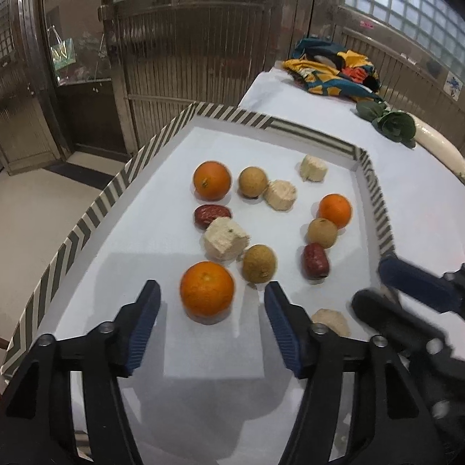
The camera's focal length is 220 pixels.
Q1. Judging by the image, how wide do you think the orange at pixel (207, 292) is?
A1. 3.2 centimetres

Q2. I want to know how far the colourful cloth at pixel (332, 76) is from the camera.
A2. 36.1 centimetres

Q3. How far away from the viewer does the orange at pixel (207, 292) sit?
A3. 11.7 centimetres

